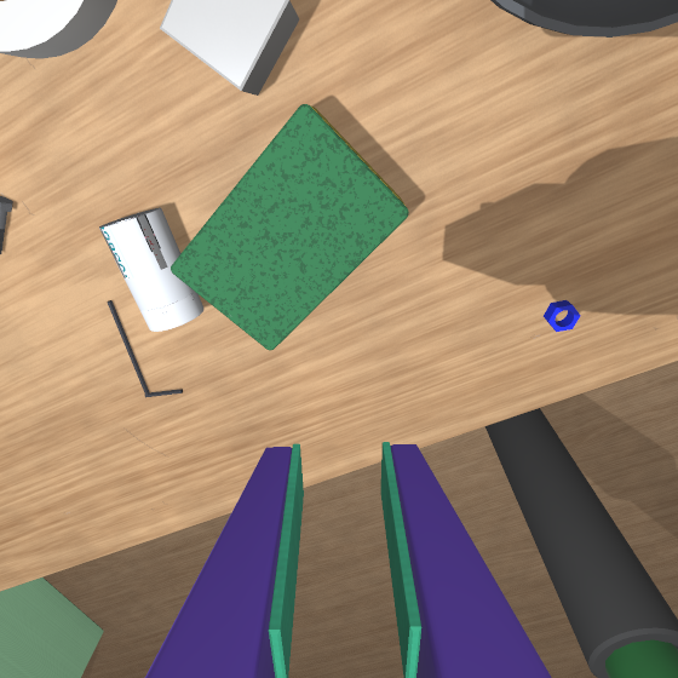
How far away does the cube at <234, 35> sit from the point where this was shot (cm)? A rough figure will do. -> 18 centimetres
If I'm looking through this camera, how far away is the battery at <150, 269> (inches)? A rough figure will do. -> 9 inches
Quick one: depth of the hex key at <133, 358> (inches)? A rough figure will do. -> 11 inches
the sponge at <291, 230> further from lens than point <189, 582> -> No
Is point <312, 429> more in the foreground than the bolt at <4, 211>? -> No
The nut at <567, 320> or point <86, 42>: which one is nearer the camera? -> Point <86, 42>
